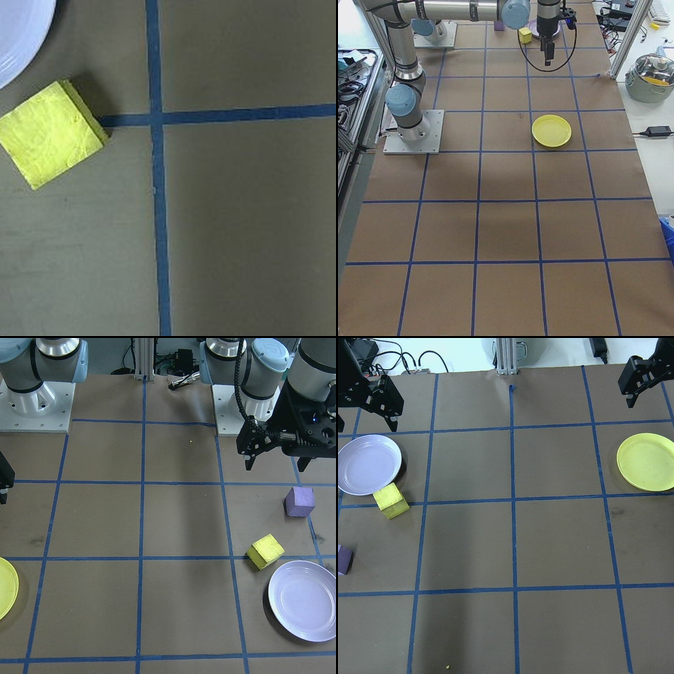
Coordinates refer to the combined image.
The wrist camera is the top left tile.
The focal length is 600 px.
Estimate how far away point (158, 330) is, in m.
0.517
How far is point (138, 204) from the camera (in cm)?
50.4
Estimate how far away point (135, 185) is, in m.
0.502
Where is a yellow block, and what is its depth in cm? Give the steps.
Location: (48, 135)
Opposite edges: (11, 159), (89, 107)
Span in the image = sqrt((89 - 11)^2 + (159 - 107)^2) = 94 px
Actual span ≈ 6.9 cm
Distance = focal length * actual span / span in the image = 600 * 6.9 / 94 = 44.0 cm
